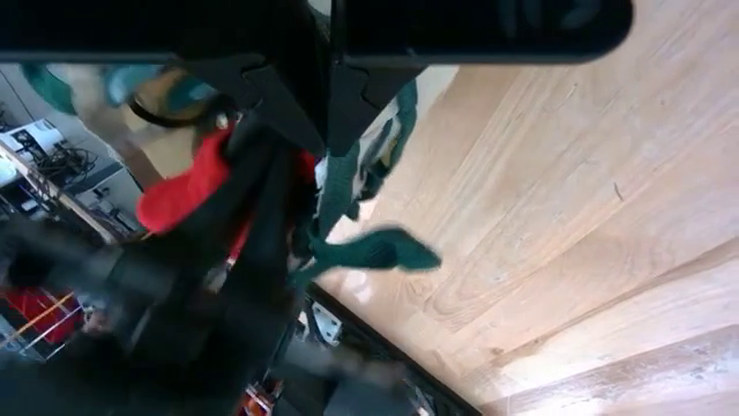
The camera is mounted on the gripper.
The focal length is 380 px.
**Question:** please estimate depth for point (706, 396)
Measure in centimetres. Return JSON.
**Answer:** {"result_cm": 26.6}

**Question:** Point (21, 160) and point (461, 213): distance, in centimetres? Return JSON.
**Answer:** {"result_cm": 298.4}

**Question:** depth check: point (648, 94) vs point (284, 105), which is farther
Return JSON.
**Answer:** {"result": "point (648, 94)"}

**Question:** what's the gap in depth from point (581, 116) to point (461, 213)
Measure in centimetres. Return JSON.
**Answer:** {"result_cm": 9.5}

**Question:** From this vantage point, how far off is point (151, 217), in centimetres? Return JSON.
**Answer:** {"result_cm": 16.3}

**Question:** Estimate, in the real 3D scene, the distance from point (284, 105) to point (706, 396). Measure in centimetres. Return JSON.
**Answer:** {"result_cm": 35.8}

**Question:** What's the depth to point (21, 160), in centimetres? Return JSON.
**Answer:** {"result_cm": 229.0}

